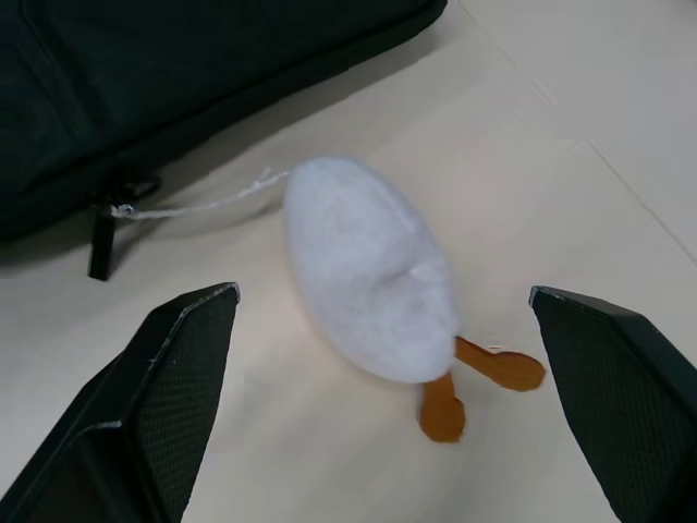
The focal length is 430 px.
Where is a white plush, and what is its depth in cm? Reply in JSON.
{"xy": [370, 267], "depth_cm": 13.9}
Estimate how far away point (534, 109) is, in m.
0.251
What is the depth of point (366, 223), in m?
0.141
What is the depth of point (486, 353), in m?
0.144
